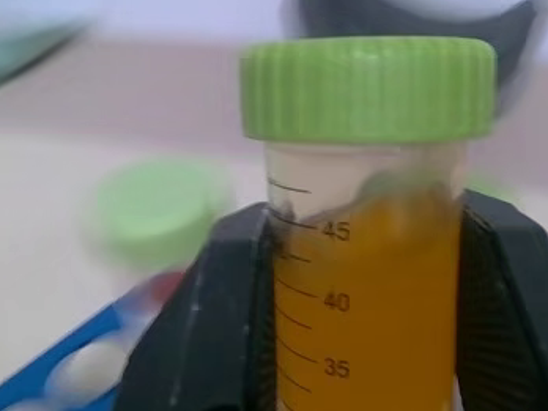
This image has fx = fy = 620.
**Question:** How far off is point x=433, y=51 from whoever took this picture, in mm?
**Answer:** 70 millimetres

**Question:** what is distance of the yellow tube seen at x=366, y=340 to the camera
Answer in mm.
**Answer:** 79 millimetres

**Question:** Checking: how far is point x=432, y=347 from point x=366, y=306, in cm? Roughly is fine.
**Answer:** 1 centimetre

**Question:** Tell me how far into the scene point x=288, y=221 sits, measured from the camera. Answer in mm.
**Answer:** 81 millimetres

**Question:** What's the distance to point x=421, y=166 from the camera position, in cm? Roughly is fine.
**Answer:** 7 centimetres

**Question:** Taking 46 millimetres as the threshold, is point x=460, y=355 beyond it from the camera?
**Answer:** yes

